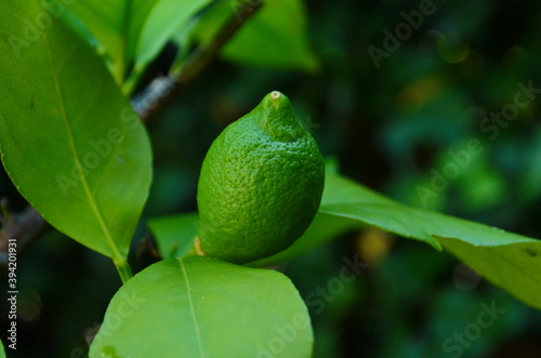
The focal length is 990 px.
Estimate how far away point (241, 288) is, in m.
0.319
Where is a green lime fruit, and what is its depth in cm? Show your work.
Location: (260, 184)
Opposite edges: (229, 260), (288, 100)
Size in pixels = √((288 - 229)² + (260 - 100)²) = 171 px
True size ≈ 5.7 cm
Depth = focal length · true size / size in pixels = 990 · 5.7 / 171 = 33.0 cm
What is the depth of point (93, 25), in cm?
40.8
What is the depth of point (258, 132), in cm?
33.3
